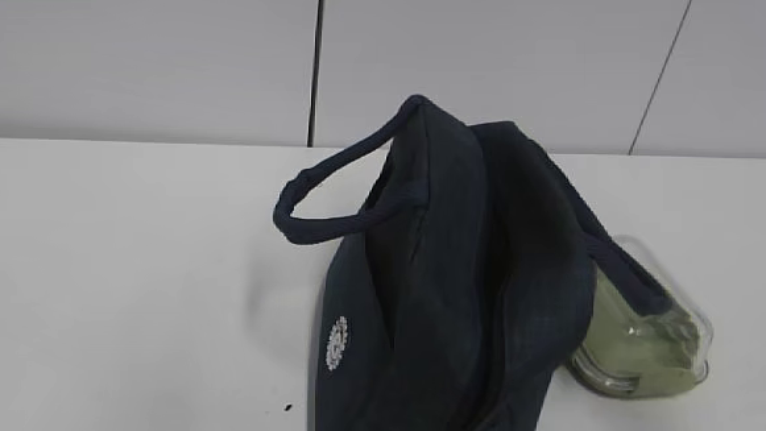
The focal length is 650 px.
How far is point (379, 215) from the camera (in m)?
0.359
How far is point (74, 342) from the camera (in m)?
0.488
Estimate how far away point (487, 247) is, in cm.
33.8
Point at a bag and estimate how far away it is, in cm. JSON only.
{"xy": [463, 274], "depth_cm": 32.6}
